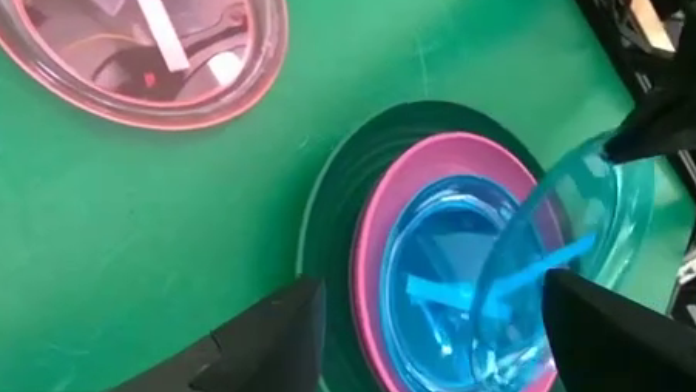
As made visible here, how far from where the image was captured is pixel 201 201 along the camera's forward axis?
0.295 metres

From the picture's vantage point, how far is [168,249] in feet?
0.922

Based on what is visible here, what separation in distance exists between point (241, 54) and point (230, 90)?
2.7cm

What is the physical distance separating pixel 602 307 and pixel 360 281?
8.14 inches

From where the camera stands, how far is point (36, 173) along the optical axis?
257mm

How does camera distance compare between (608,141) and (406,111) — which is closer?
(608,141)

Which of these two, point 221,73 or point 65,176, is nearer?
point 65,176

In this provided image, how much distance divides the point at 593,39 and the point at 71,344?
0.587 m

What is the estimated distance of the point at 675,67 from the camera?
0.797 feet

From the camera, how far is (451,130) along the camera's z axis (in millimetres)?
355

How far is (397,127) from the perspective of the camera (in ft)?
1.092

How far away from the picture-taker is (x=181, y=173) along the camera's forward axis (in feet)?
0.961

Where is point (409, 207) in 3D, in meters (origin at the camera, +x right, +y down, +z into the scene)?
(0.040, 0.008, 0.319)

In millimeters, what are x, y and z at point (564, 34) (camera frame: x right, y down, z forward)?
(239, -178, 538)

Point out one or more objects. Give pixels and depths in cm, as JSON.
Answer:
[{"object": "cyan plate", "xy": [448, 315], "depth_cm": 33.4}]

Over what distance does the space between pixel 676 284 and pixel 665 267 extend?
3.0 centimetres

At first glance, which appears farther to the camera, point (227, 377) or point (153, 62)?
point (153, 62)

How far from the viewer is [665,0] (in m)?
0.582
